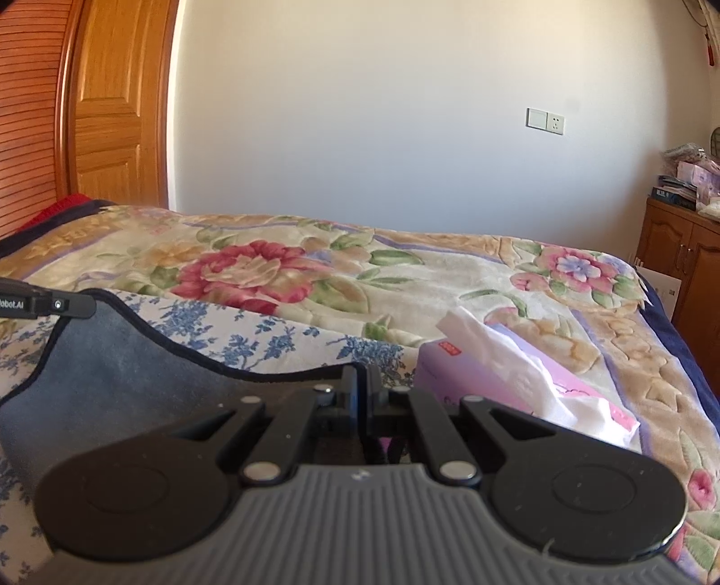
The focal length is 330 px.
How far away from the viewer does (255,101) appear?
1363mm

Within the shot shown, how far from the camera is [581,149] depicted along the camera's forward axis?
109.5 cm

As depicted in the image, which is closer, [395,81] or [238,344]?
[238,344]

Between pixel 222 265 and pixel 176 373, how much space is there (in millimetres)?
384

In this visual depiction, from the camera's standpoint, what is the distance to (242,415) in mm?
75

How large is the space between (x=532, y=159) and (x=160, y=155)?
187.5cm

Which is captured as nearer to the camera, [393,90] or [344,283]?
[344,283]

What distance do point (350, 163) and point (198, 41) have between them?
3.851 feet

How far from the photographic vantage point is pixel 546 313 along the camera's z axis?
444mm

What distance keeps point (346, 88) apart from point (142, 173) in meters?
1.139

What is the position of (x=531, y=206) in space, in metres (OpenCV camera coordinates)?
(0.731, -0.378, 1.264)

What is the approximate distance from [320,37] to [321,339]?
4.854ft

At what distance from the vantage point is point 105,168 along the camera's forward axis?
1156 mm

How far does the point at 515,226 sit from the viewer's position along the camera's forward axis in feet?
4.325

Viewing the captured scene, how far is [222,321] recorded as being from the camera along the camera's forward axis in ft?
1.139

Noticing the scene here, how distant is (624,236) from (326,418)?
1671mm

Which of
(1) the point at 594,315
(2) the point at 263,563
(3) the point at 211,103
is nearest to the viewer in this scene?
(2) the point at 263,563

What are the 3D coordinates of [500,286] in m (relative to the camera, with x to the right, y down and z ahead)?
(0.231, -0.014, 0.518)

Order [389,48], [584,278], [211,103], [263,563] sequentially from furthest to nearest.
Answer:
[211,103]
[389,48]
[584,278]
[263,563]

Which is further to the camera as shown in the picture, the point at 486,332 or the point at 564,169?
the point at 564,169

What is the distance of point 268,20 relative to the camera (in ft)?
3.815

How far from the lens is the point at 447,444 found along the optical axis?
6.4cm

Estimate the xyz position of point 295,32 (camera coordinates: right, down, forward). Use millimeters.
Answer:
(-302, -1220, 1174)
